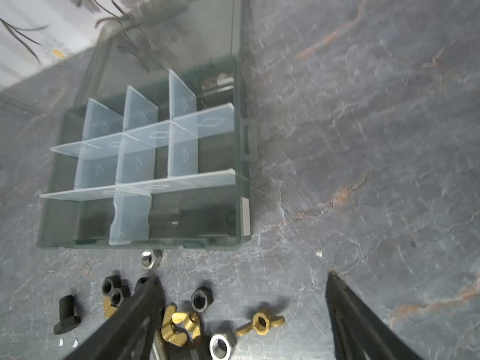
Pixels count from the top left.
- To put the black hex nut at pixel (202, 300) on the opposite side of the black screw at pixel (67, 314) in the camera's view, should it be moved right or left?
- left
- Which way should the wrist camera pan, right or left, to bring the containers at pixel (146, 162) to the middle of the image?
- left
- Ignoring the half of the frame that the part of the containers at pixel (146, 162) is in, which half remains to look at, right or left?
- right
